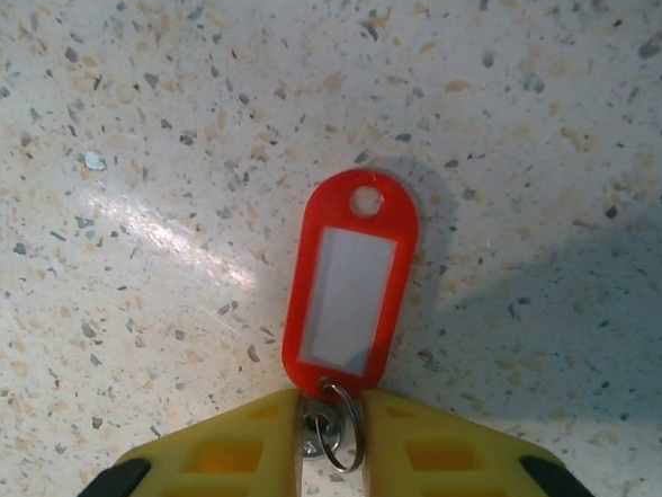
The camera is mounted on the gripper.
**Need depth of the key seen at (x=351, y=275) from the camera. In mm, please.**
88

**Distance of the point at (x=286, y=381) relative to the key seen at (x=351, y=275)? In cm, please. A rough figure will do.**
3

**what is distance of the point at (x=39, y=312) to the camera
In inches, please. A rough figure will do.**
4

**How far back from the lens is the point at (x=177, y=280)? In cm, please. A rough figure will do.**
9

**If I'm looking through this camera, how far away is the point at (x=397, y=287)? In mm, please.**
87

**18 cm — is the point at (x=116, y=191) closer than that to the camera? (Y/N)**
Y

